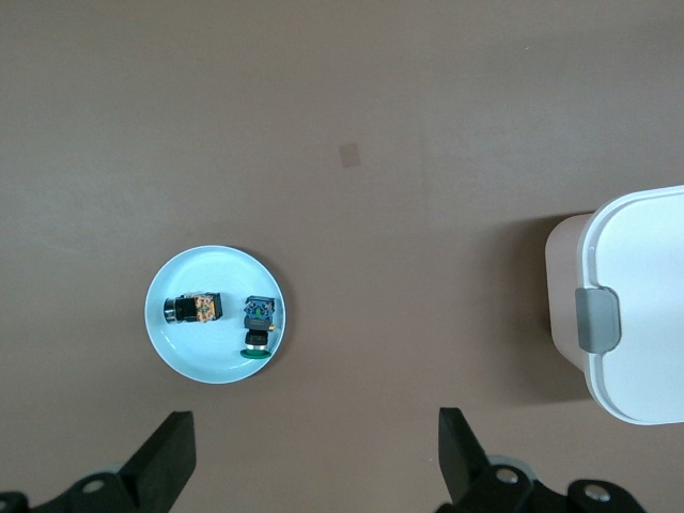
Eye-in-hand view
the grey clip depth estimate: 404 millimetres
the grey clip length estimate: 66 millimetres
